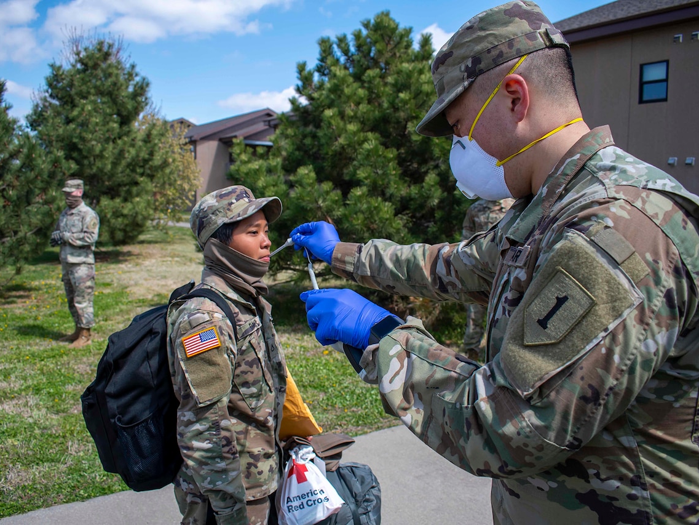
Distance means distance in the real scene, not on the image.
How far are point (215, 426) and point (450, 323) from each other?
5.92 meters

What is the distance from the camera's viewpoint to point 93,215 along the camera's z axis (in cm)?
762

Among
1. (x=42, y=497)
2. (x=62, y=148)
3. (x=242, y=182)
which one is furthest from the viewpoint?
(x=62, y=148)

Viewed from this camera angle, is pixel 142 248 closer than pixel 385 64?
No

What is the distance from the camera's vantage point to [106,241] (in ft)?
48.2

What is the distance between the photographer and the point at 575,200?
3.95 feet

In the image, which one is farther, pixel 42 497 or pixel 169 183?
pixel 169 183

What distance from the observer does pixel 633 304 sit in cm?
100

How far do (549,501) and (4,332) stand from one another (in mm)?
8658

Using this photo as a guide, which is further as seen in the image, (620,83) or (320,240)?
(620,83)

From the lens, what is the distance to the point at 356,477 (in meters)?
2.43

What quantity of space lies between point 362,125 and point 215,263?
5.47 metres

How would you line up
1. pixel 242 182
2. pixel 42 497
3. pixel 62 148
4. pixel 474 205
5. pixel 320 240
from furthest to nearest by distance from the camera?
pixel 62 148
pixel 242 182
pixel 474 205
pixel 42 497
pixel 320 240

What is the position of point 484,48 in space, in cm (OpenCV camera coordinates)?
(34, -53, 135)

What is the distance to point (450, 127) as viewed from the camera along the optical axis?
1732mm

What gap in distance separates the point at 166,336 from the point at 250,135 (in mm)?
28285

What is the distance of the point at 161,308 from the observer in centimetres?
241

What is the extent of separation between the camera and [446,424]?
115 cm

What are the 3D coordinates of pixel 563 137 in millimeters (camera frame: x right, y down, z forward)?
(541, -316, 1376)

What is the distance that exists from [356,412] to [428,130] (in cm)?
352

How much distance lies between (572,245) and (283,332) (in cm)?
672

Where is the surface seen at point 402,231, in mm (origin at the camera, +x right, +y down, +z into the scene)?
(689, -397, 6972)

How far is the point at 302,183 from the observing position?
708 cm
